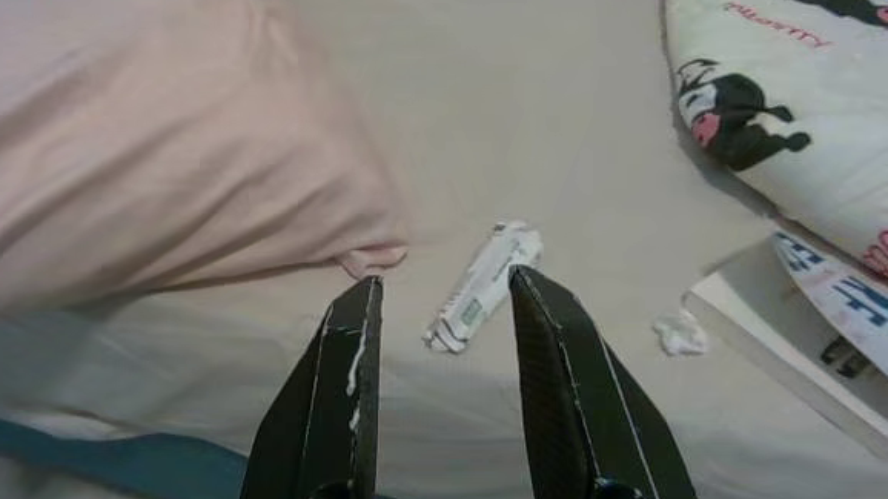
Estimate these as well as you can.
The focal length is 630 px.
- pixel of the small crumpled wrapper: [481, 284]
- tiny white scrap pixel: [679, 332]
